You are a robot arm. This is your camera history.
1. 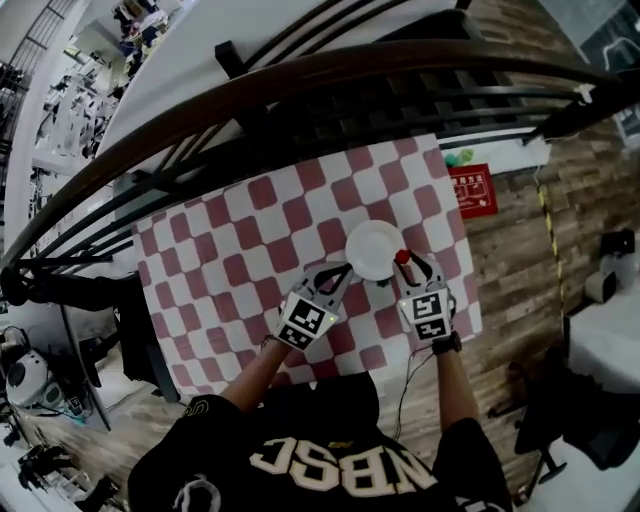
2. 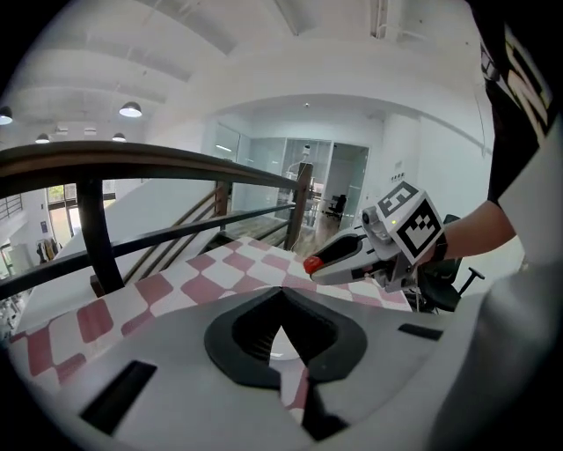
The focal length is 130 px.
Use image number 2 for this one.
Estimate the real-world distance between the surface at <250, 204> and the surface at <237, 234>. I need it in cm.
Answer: ~172 centimeters
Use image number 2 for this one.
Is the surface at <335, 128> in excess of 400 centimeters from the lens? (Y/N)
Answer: N
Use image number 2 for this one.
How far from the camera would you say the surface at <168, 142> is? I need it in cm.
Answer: ~247 centimeters
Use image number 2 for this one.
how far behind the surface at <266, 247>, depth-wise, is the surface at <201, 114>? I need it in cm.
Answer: ~134 centimeters
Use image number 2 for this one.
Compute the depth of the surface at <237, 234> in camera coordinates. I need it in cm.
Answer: ~221 centimeters
